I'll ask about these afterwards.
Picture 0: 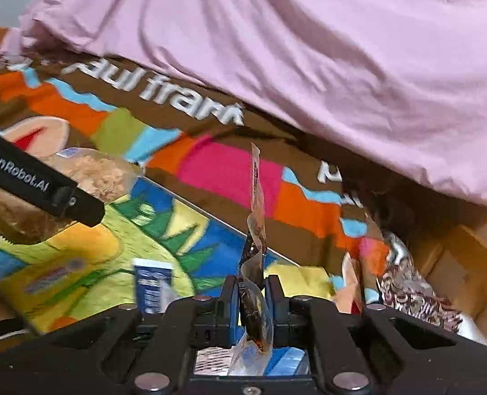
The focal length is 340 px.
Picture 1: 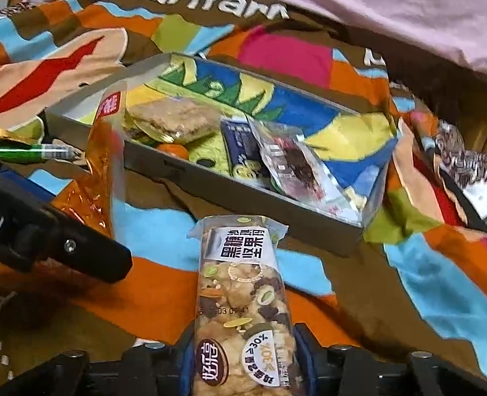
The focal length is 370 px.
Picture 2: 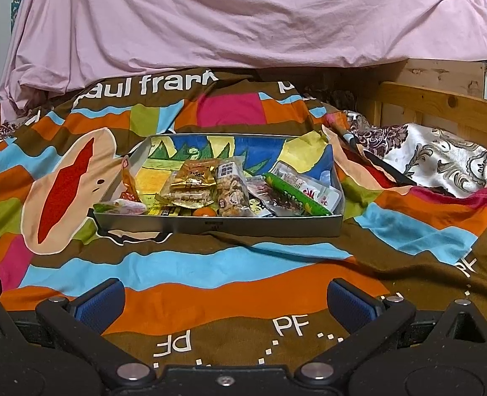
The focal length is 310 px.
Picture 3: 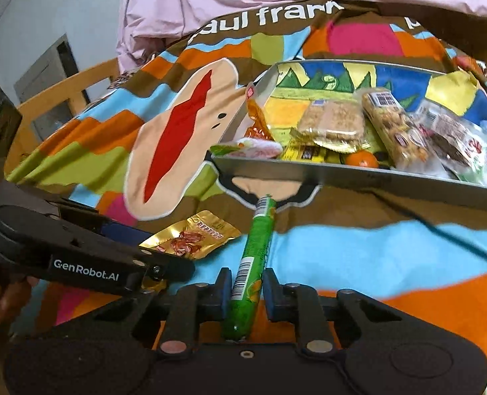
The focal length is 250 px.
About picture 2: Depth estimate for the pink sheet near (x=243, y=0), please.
69 cm

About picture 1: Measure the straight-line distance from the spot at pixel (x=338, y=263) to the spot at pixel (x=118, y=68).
41 cm

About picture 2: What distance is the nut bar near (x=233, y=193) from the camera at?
43 cm

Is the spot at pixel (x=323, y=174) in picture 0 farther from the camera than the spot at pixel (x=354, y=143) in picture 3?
Yes

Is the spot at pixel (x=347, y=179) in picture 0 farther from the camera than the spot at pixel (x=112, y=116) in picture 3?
Yes

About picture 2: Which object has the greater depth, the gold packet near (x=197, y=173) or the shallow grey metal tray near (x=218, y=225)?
The gold packet

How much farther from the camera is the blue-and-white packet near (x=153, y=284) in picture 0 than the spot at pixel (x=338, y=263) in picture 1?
7 cm

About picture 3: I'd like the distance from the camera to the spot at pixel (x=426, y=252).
15 cm

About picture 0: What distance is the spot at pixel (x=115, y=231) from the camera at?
39 cm

